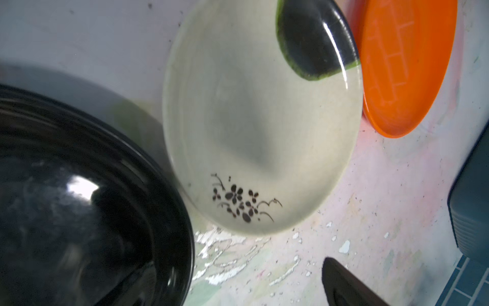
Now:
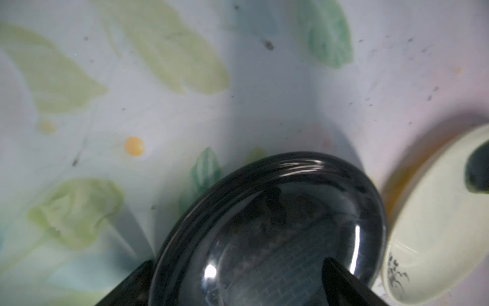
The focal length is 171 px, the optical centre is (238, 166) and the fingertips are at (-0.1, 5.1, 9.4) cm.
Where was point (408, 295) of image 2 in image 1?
[277, 222]
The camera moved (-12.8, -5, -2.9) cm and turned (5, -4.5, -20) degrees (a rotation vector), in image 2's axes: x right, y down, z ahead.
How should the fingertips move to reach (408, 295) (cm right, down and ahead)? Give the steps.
Match in image 1: (277, 222)
Lens distortion: small
Corrected for the turn = (277, 222) rotated by (-5, 4.5, 20) degrees = (267, 253)
Disparity in x = 267 − 408 = -141 px
Pixels from centre = 267 − 238 = 29 px
Depth = (focal length × move right − pixels from centre × move ahead) ÷ disparity = (171 × (-12.8) − 29 × (-2.9)) ÷ (-141) = (-2188.8 − (-84.1)) ÷ (-141) = -2104.7 ÷ (-141) = 14.9 cm
Right of the camera ≈ 15.0 cm
Down from the camera ≈ 10.4 cm
From the fingertips = (right, down, depth) − fingertips = (15.0, 10.4, 14.9) − (-0.1, 5.1, 9.4) = (15.1, 5.3, 5.5) cm
Between the fingers? no
